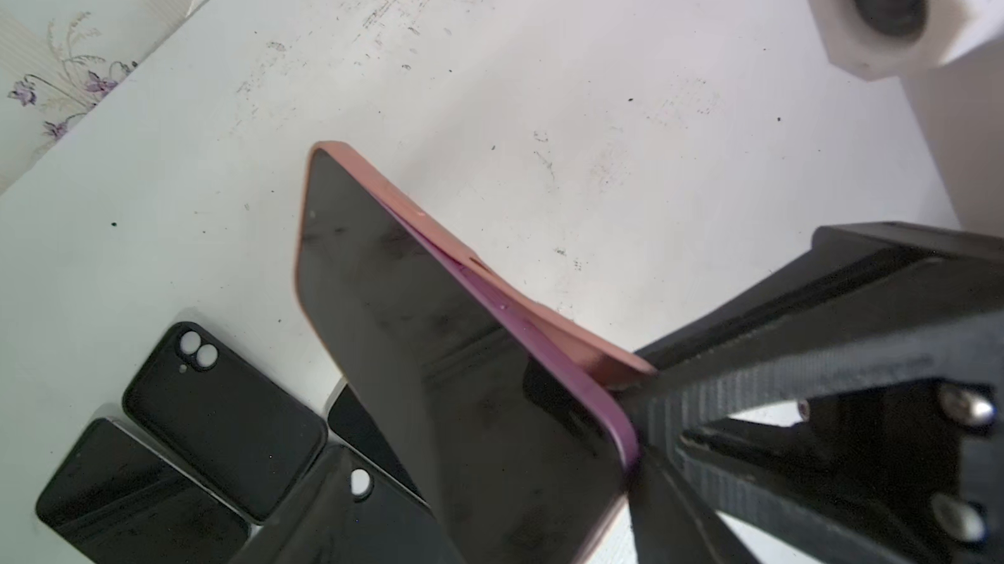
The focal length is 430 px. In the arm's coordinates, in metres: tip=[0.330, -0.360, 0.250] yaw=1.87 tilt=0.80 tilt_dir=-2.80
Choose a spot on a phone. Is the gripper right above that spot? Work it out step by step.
Phone: pixel (200, 398)
Where the gripper would land: (504, 415)
Offset right in the image ~ -0.232 m
Offset up in the image ~ 0.015 m
Image right, in the arm's axes = (cos(yaw), sin(yaw)) = (cos(1.87), sin(1.87)) = (-0.295, 0.956)
Image up, in the arm's axes = (-sin(yaw), cos(yaw)) = (-0.956, -0.295)
Move = offset right * image right + offset up * image up = -0.232 * (-0.295, 0.956) + 0.015 * (-0.956, -0.295) = (0.054, -0.226) m
Goal = tip + move = (0.330, -0.360) + (0.054, -0.226) = (0.384, -0.586) m
Length of the move = sqrt(0.054**2 + (-0.226)**2) = 0.232 m
Lined up (within 0.02 m)? 0.232 >= 0.02, so no
